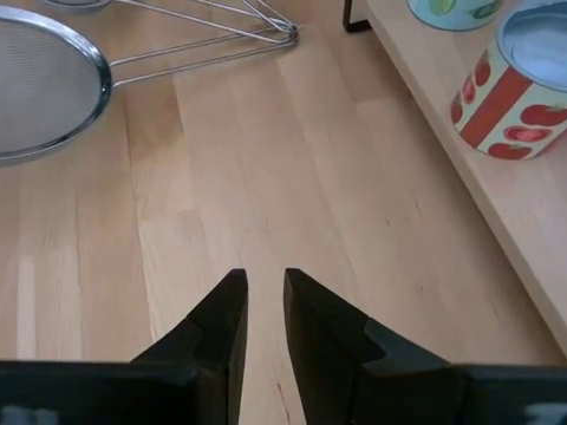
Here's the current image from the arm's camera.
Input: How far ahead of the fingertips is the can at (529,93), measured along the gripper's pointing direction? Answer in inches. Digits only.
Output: 3.9
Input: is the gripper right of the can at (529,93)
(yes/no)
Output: No
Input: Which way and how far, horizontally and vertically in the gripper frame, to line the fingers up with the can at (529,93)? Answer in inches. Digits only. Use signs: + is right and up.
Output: (5.4, 1.9)
